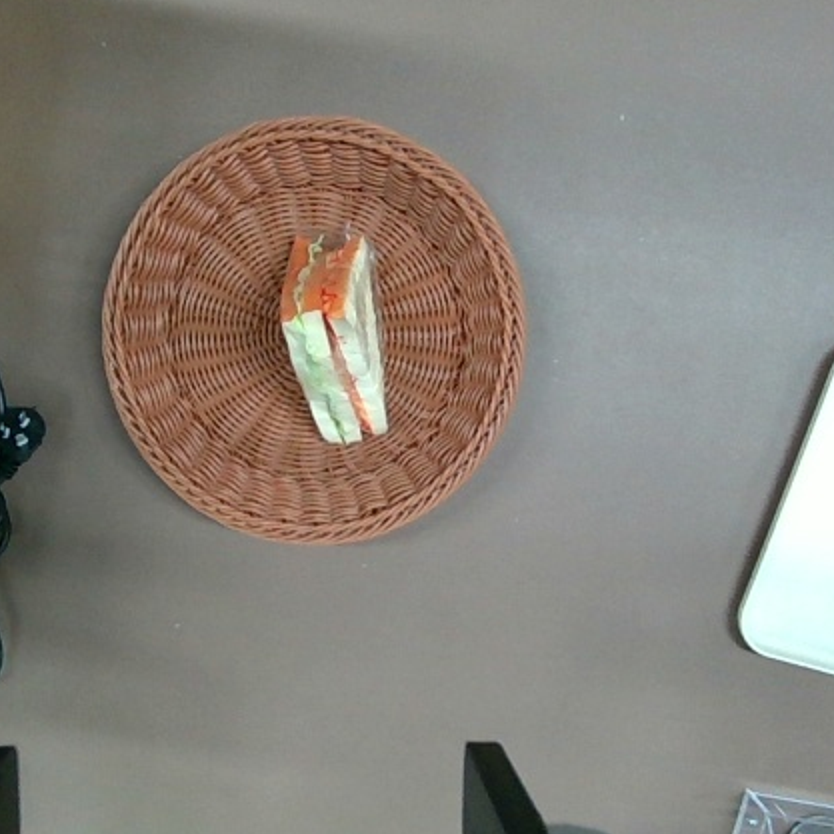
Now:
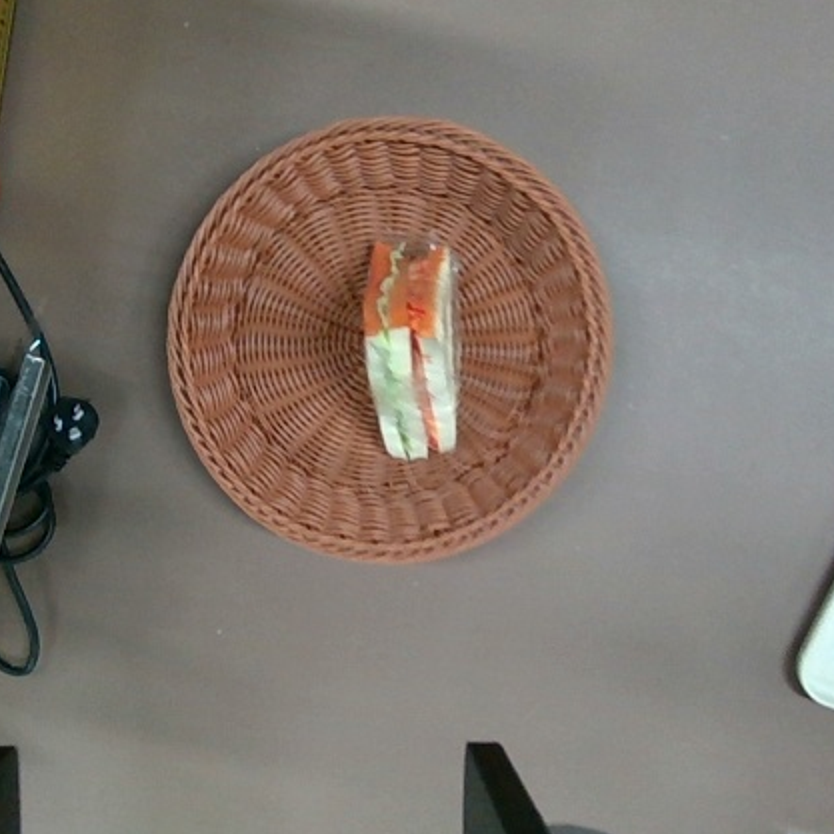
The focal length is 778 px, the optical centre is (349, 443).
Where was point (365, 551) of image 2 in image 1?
[306, 533]
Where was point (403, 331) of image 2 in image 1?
[315, 314]
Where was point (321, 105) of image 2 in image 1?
[237, 112]
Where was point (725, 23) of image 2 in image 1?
[612, 10]
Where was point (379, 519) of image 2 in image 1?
[320, 502]
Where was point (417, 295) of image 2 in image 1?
[331, 281]
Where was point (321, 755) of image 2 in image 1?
[285, 740]
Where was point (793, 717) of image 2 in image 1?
[739, 671]
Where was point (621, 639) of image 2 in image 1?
[566, 606]
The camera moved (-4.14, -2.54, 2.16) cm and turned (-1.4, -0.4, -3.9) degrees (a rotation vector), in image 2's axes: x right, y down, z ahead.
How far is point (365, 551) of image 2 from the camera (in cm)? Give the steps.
Same point in image 1: (306, 533)
Lens distortion: small
Corrected for the turn = (306, 533) rotated by (1.4, 0.4, 3.9) degrees = (306, 511)
Shift in x = 306 − 365 = -59 px
Pixels from centre = 306 − 349 = -43 px
Depth = (focal length × move right − pixels from centre × move ahead) ÷ shift = (778 × (-4.14) − (-43) × 2.16) ÷ (-59) = (-3220.92 − (-92.88)) ÷ (-59) = -3128.04 ÷ (-59) = 53.0 cm
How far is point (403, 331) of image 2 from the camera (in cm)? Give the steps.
Same point in image 1: (315, 314)
Lens distortion: small
Corrected for the turn = (315, 314) rotated by (1.4, 0.4, 3.9) degrees = (330, 293)
Shift in x = 330 − 403 = -73 px
Pixels from centre = 330 − 349 = -19 px
Depth = (focal length × move right − pixels from centre × move ahead) ÷ shift = (778 × (-4.14) − (-19) × 2.16) ÷ (-73) = (-3220.92 − (-41.04)) ÷ (-73) = -3179.88 ÷ (-73) = 43.6 cm
